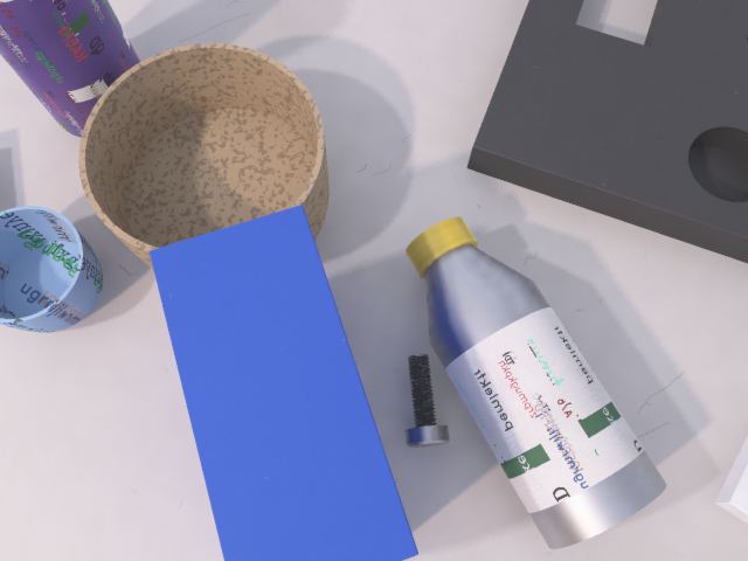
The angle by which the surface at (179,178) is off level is 0°.
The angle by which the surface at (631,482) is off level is 17°.
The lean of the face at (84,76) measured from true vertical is 0°.
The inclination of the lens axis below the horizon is 71°.
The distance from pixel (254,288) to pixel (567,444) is 5 in.
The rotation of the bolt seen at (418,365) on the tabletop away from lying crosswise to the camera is 85°.
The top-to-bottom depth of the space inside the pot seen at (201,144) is 2 in.
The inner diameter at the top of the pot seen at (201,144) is 4 in.
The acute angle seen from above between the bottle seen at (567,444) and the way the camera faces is 28°.
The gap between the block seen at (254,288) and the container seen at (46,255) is 2 in.
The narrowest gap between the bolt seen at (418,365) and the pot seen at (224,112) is 3 in.
